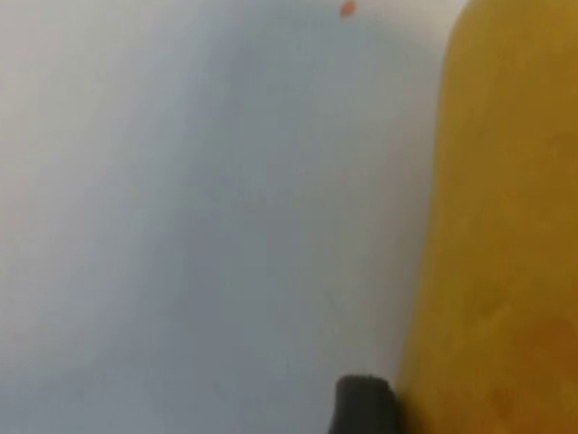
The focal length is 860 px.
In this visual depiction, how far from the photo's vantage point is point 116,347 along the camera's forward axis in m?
0.13

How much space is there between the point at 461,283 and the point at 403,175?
45 millimetres

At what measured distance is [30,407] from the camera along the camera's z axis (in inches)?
4.90

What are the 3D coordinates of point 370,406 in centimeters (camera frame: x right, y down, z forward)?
(1.0, 2.3, 10.4)

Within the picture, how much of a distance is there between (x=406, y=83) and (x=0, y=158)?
2.61 inches

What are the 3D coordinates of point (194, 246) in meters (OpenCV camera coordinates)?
(-0.015, 0.005, 0.134)

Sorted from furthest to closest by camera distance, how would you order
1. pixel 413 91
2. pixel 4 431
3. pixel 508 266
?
pixel 413 91
pixel 4 431
pixel 508 266

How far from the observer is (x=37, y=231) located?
0.13 metres

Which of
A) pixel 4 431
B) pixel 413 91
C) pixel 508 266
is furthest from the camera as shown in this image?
pixel 413 91

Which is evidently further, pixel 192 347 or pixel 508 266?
pixel 192 347

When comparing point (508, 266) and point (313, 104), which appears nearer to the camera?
point (508, 266)

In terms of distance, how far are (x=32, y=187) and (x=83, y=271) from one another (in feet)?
0.05

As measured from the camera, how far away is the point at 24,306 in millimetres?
127

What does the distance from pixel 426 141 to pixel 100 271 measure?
5.8 cm

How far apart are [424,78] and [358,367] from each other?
0.166 feet

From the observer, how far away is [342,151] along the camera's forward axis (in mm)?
142

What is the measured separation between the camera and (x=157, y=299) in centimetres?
13.1

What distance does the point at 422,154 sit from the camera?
0.15m

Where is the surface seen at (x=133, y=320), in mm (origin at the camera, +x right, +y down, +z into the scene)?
(-23, 16, 130)

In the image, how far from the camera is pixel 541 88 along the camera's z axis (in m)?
0.11

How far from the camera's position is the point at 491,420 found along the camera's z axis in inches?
3.46

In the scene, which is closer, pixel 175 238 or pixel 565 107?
pixel 565 107
